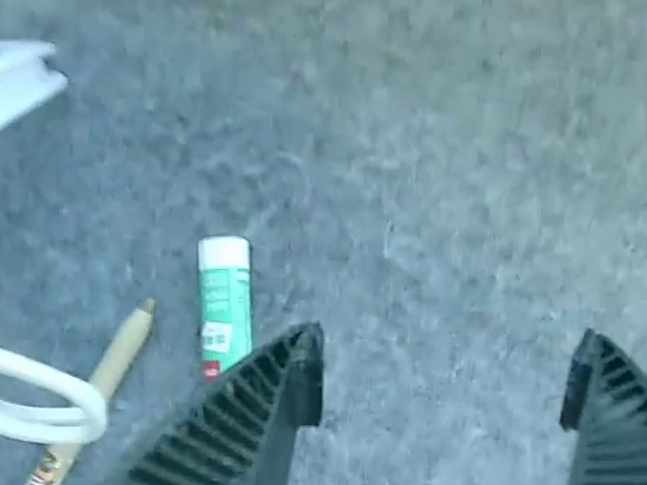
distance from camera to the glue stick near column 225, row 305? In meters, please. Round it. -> 0.25 m
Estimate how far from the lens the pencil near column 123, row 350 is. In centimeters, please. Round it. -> 26 cm
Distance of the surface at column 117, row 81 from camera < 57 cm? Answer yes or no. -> yes
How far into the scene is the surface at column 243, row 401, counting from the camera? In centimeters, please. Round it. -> 11 cm
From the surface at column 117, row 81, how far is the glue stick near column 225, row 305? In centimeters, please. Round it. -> 12 cm
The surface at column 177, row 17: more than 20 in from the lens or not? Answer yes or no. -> no
